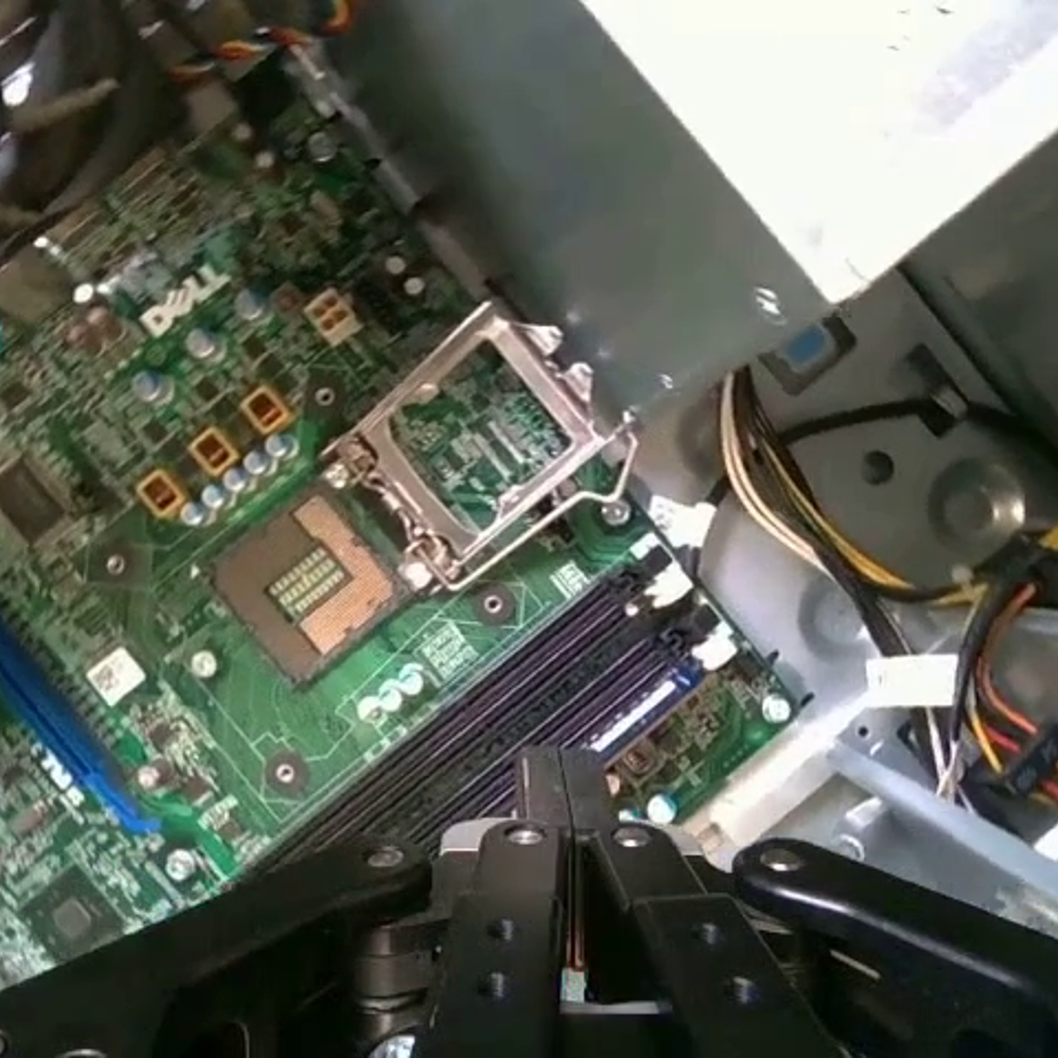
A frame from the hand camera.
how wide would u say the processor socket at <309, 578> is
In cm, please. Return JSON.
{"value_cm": 3.9}
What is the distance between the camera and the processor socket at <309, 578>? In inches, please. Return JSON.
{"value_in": 9.5}
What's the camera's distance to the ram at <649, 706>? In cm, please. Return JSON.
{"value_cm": 22.6}
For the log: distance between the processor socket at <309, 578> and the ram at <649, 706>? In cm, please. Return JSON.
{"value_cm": 9.8}
